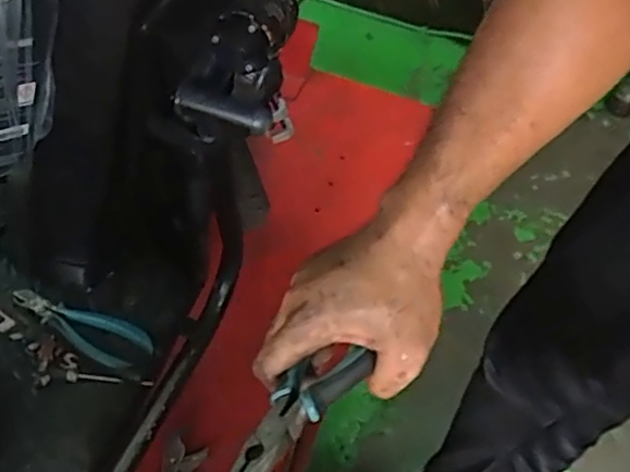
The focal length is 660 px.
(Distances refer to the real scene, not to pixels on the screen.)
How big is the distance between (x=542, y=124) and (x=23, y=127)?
45.6 centimetres

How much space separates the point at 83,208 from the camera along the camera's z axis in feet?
2.467

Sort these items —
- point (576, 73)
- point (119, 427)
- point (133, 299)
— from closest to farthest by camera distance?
1. point (576, 73)
2. point (119, 427)
3. point (133, 299)

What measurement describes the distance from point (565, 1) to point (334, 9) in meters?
1.443

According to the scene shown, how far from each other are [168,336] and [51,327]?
0.133 meters

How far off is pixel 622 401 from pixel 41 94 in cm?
58.9

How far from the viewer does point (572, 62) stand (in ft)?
1.361

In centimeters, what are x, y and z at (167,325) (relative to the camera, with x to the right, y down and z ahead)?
(-17.2, 10.2, 74.7)

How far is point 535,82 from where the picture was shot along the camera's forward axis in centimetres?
41.7

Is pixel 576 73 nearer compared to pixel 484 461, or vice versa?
pixel 576 73

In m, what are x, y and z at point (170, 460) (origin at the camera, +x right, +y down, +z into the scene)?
(-0.202, 0.305, 0.906)

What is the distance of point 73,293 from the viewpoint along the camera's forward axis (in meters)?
0.755

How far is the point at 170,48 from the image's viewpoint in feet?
2.104

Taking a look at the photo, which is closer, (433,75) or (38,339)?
(38,339)

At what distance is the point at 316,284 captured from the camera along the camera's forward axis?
1.435 feet

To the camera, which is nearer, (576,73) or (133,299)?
(576,73)

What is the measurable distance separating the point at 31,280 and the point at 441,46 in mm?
1358

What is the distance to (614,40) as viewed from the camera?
41.1cm

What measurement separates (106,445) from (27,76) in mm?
368

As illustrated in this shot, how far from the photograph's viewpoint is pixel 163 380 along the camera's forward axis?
0.712 m

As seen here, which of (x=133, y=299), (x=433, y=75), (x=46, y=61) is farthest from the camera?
(x=433, y=75)

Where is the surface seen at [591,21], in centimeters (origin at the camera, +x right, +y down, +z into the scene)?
(15.5, -12.5, 40.6)

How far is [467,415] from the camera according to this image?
898 mm
